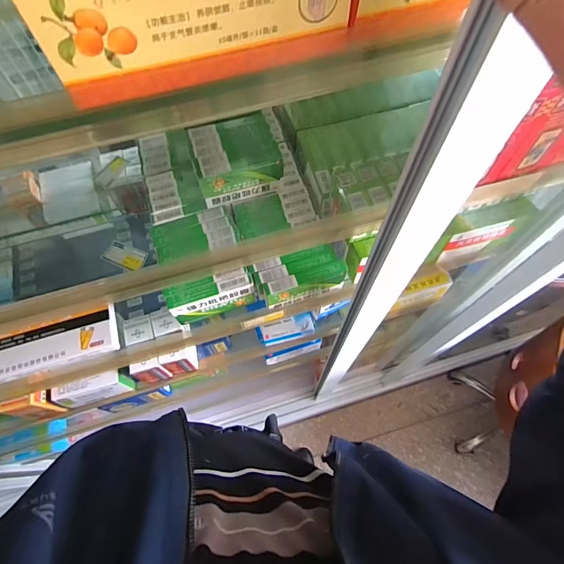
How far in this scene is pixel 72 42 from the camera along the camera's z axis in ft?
0.595

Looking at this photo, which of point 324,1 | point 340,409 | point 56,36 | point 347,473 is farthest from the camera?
point 340,409

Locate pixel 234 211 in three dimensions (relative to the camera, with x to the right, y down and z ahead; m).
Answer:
(-0.074, -0.111, 0.586)

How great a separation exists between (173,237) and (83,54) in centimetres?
38.5

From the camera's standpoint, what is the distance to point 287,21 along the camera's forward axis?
0.200 m

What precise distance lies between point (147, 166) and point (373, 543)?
60.4 centimetres

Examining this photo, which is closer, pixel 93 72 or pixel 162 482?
pixel 93 72

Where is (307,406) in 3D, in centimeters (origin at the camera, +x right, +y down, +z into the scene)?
(9.6, 46.8, 140.0)

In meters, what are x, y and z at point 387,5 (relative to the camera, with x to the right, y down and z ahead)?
(0.060, -0.158, 0.213)

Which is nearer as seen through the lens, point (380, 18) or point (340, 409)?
point (380, 18)

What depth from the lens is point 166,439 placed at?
0.839 feet

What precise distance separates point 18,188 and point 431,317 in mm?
1055

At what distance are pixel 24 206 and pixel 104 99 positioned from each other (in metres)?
0.763

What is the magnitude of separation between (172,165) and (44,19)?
47.0cm

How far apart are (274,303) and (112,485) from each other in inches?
14.35

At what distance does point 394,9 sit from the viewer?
0.711 ft

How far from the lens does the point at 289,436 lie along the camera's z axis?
4.619 feet

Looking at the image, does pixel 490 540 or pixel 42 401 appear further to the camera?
pixel 42 401

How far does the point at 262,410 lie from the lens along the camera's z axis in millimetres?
1390

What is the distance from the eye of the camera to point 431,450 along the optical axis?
4.576ft

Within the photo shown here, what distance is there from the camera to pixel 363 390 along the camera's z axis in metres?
1.402

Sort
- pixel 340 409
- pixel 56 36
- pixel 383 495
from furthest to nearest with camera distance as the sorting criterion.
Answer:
pixel 340 409 > pixel 383 495 > pixel 56 36

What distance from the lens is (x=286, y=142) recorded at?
64.7cm
